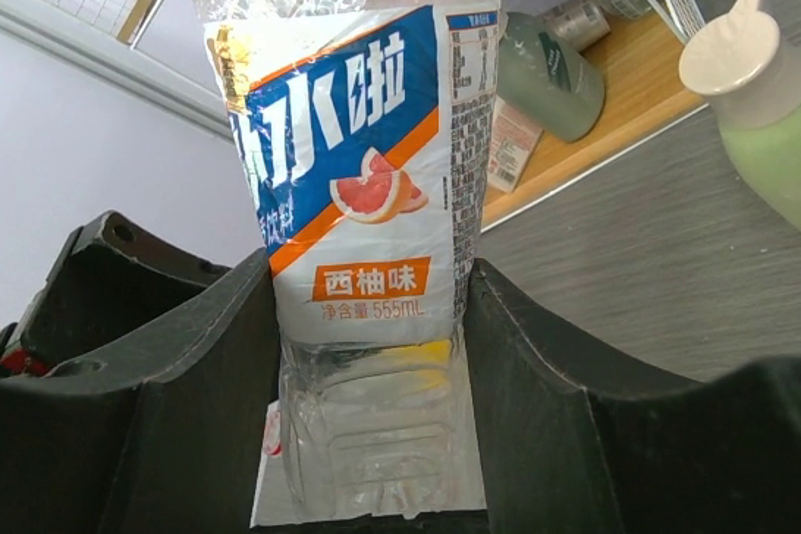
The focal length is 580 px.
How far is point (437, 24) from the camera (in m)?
0.104
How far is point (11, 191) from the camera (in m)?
0.785
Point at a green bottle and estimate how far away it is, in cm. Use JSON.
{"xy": [776, 94], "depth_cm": 28.4}
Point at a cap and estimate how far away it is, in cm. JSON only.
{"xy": [753, 77], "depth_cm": 27.3}
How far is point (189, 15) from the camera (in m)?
0.811
